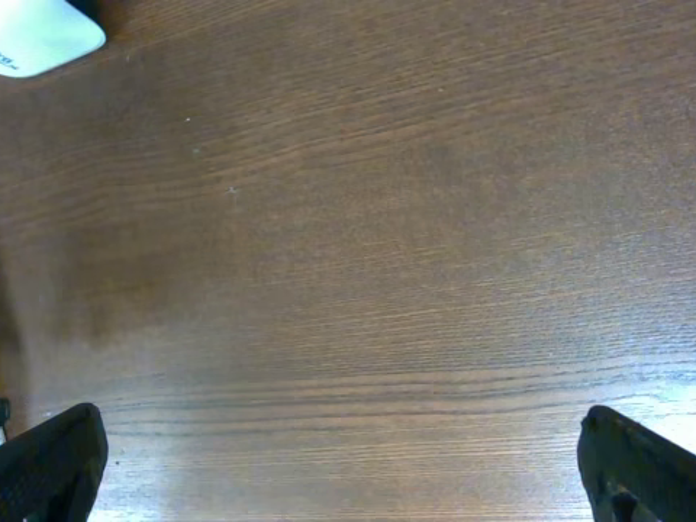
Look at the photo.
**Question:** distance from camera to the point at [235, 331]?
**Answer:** 32.1 cm

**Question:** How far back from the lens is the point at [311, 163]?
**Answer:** 29.6 cm

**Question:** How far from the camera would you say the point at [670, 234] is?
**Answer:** 26.0 cm

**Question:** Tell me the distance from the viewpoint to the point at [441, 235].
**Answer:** 28.5 cm

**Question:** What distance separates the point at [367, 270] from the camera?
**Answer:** 29.7 cm

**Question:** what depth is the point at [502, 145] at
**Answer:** 27.2 cm

